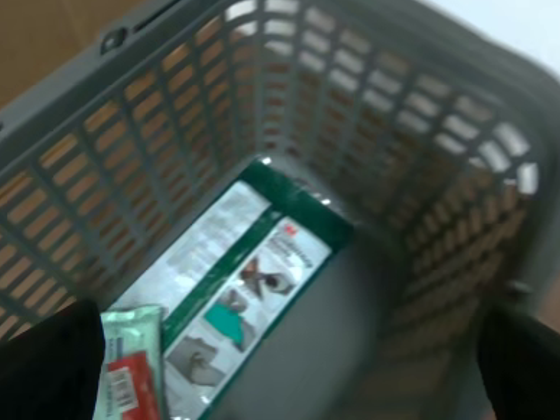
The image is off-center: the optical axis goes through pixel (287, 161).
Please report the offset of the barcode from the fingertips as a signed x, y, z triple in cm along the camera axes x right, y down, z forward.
(-13.8, 15.1, 29.1)
